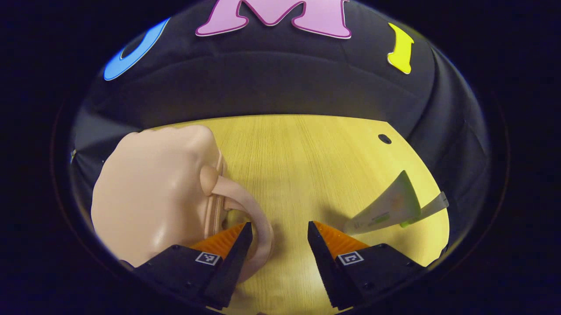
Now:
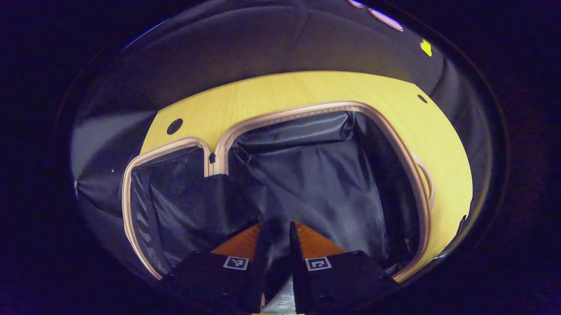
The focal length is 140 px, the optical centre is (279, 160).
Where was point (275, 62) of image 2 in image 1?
[211, 110]
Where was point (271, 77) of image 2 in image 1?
[210, 123]
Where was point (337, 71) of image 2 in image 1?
[271, 117]
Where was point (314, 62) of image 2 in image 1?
[244, 110]
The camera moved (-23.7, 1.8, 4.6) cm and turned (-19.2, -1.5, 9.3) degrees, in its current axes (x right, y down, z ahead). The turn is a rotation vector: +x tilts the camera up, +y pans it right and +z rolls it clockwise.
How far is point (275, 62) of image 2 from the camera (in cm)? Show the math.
Match in image 1: (211, 110)
Lens distortion: too large to triangulate
Depth ~ 27.6 cm
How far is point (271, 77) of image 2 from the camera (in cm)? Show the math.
Match in image 1: (210, 123)
Lens distortion: too large to triangulate
Depth ~ 32.5 cm
